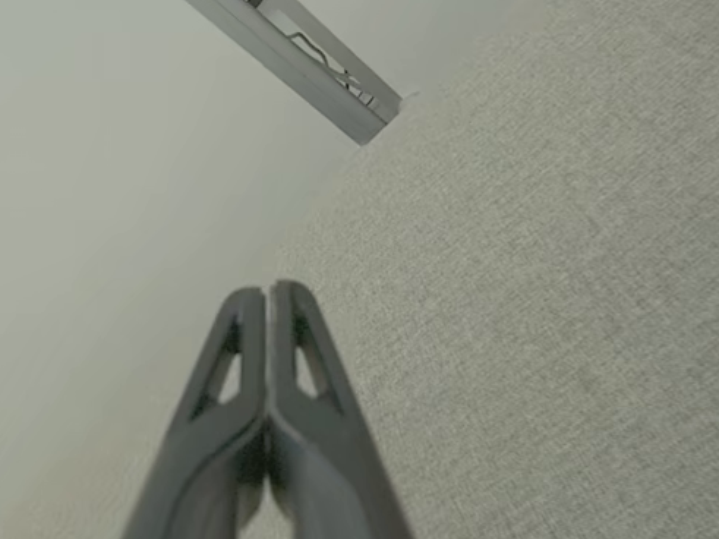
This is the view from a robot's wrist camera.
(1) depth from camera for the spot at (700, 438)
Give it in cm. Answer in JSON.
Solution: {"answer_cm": 19.5}
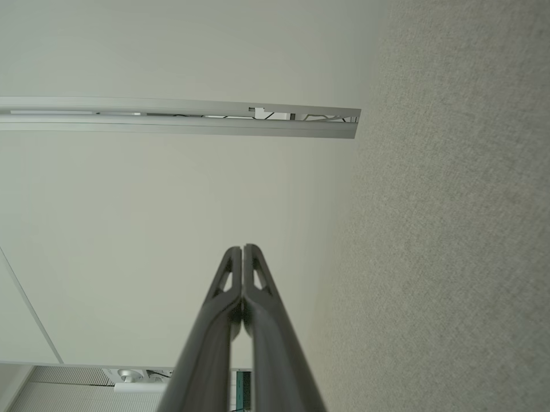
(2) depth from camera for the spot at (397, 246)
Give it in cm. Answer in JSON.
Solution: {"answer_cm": 24.5}
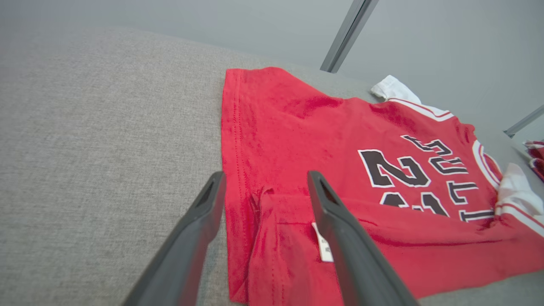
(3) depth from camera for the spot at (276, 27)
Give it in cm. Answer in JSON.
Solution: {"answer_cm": 55.8}
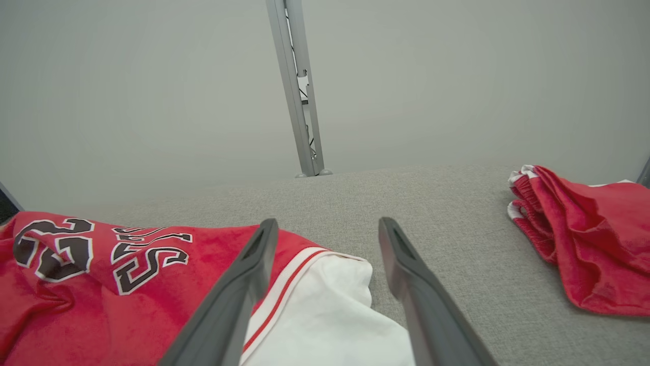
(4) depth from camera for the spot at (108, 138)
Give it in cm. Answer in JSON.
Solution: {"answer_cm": 68.1}
